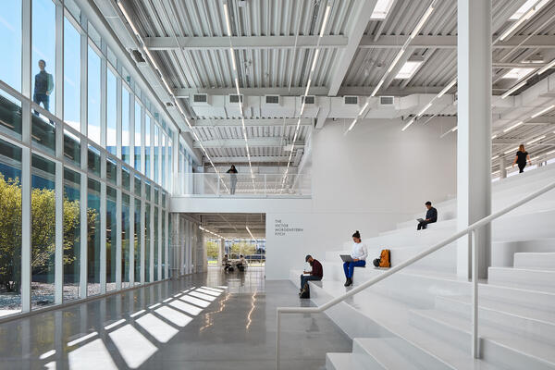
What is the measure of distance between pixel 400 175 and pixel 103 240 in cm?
1295

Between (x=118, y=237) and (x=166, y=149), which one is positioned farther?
(x=166, y=149)

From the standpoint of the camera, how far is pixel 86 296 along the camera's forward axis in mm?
12312

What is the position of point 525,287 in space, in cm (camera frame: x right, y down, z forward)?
(227, 93, 467)

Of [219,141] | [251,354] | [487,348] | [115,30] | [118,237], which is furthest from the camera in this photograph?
[219,141]

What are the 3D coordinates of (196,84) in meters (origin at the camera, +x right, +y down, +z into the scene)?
(-2.76, -3.42, 17.42)

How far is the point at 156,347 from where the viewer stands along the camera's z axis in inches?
252

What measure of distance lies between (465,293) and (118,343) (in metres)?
4.32

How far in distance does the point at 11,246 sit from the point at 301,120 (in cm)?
1499

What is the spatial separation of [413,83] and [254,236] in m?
31.4

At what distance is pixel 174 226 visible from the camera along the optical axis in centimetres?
2317

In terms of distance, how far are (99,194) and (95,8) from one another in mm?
4684

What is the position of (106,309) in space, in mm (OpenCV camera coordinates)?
(-3487, 2542, 10438)

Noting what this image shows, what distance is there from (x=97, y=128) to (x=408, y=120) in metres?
13.6

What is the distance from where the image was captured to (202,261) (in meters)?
32.9

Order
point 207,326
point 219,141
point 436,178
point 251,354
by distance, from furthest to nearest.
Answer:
1. point 219,141
2. point 436,178
3. point 207,326
4. point 251,354

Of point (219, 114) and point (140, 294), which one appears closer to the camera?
point (140, 294)

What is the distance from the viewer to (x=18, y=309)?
9.06m

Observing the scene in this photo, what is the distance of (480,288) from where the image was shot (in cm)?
489

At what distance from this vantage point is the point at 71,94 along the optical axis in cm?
1172

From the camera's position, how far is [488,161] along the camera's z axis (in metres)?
6.59

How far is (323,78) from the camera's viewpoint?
17188 mm

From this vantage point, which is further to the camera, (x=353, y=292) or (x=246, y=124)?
(x=246, y=124)
